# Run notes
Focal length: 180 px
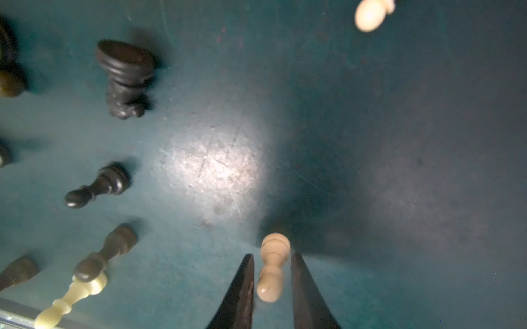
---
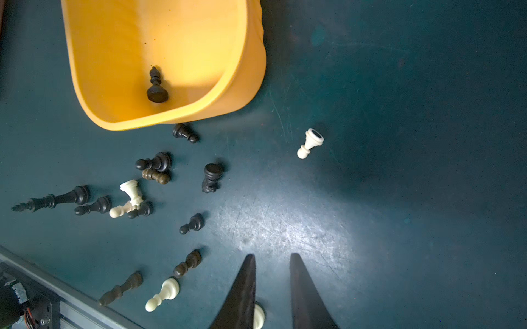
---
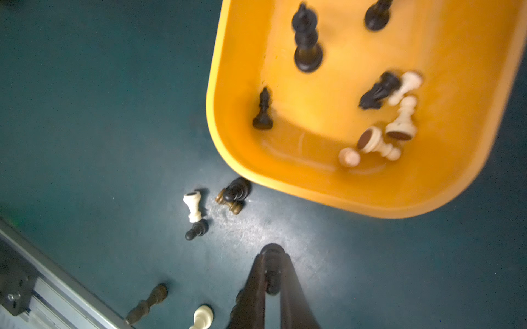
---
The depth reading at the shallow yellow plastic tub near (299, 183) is 12.4 centimetres.
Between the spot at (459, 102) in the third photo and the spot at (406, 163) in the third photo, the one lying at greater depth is the spot at (406, 163) in the third photo.
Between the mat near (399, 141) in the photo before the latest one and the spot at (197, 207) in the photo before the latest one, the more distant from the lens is the spot at (197, 207) in the photo before the latest one.
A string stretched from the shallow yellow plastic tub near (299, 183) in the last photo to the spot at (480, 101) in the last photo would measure 11.2 centimetres.
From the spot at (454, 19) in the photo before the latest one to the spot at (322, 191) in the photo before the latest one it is 14.7 centimetres.
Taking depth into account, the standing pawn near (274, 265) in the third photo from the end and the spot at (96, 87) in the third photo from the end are 11.7 centimetres apart.
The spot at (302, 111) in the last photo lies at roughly 17.6 centimetres from the camera.
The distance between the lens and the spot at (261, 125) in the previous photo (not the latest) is 17.9 centimetres.
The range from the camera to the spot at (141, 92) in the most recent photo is 22.0 centimetres.
